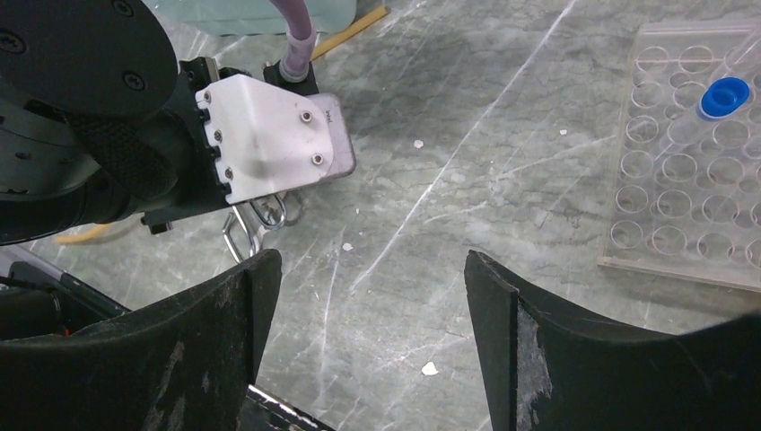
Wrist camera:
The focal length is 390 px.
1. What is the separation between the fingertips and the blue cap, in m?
0.156 meters.
